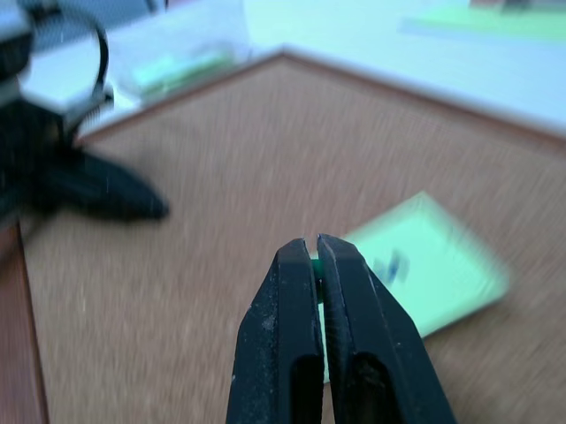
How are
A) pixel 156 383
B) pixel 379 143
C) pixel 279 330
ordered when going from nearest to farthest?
pixel 279 330 < pixel 156 383 < pixel 379 143

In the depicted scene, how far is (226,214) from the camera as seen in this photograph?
19.2cm

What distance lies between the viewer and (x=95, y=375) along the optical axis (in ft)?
0.440

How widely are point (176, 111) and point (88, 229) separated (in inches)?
5.64

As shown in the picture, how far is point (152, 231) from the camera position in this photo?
190 mm

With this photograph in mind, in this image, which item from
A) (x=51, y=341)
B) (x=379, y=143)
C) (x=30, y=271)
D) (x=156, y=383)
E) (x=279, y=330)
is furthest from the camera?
(x=379, y=143)

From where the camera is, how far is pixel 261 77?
1.084 feet

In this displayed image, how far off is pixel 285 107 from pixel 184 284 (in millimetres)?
171

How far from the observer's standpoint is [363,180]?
0.641ft

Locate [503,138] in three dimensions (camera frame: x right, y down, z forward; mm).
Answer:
(133, -45, 203)

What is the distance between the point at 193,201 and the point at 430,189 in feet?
0.434

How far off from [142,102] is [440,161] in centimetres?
29.5

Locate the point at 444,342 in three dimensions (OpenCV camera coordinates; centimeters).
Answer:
(5.9, 4.6, 12.4)

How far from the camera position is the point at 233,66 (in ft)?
1.159

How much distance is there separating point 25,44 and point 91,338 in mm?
153

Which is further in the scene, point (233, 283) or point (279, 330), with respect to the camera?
point (233, 283)

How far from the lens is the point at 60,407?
0.127 m

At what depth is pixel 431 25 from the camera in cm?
39.4

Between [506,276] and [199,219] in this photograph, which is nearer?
[506,276]

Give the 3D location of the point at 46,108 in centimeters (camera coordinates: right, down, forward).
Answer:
(-12.9, -5.9, 19.1)

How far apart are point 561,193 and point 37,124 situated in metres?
0.271

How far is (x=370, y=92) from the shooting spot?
0.890 feet

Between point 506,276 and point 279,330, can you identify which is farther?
point 506,276
